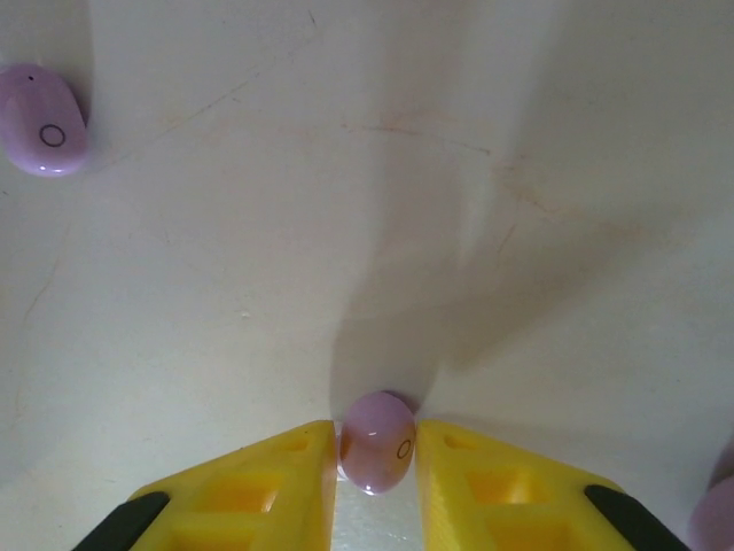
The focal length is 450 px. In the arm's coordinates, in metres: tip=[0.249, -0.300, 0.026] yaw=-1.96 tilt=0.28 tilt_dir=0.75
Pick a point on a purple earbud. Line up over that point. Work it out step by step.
Purple earbud: pixel (41, 123)
Going straight down, the gripper lands at: (375, 442)
Error right in the picture ≈ -0.063 m
Error up in the picture ≈ 0.064 m
Picture right, in the arm's axes = (cos(yaw), sin(yaw)) = (cos(-1.96), sin(-1.96)) = (-0.379, -0.925)
Picture up, in the arm's axes = (-sin(yaw), cos(yaw)) = (0.925, -0.379)
Move = error right * picture right + error up * picture up = -0.063 * (-0.379, -0.925) + 0.064 * (0.925, -0.379) = (0.083, 0.034) m
Goal = tip + move = (0.249, -0.300) + (0.083, 0.034) = (0.332, -0.266) m
Distance to move = sqrt(0.083^2 + 0.034^2) = 0.090 m
Already lined up (within 0.02 m)? 0.090 >= 0.02, so no
